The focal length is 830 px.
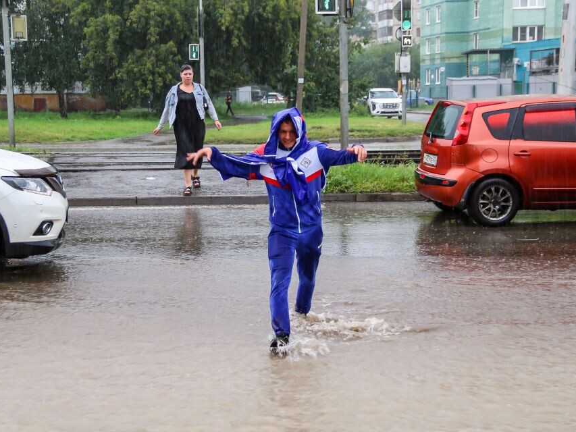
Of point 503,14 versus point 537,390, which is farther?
point 503,14

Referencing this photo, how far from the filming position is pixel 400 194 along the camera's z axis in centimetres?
1323

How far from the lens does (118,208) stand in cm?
1227

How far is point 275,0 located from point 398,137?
1743 centimetres

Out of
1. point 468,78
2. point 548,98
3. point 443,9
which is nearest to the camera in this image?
point 548,98

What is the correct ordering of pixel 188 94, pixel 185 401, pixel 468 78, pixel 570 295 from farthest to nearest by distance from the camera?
pixel 468 78, pixel 188 94, pixel 570 295, pixel 185 401

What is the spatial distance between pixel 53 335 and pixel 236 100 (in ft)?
200

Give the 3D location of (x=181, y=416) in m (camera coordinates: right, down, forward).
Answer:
(-0.56, 1.05, 4.33)

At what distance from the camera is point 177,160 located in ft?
41.7

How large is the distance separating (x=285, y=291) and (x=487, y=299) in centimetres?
222

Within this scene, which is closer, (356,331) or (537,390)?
(537,390)

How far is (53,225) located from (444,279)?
143 inches

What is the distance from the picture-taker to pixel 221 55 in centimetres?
4190

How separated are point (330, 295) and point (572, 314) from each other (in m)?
1.92

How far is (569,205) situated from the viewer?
10.6m

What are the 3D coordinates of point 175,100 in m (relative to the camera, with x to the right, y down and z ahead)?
(-1.74, -1.77, 12.78)

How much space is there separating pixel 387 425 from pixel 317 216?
1801mm

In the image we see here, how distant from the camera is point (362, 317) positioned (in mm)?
6269

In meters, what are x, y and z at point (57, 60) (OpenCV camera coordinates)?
(-11.95, -8.08, 43.01)

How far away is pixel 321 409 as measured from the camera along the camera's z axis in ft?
14.6

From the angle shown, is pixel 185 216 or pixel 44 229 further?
pixel 185 216

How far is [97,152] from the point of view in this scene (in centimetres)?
2085

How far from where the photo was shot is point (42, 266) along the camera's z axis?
8181 millimetres
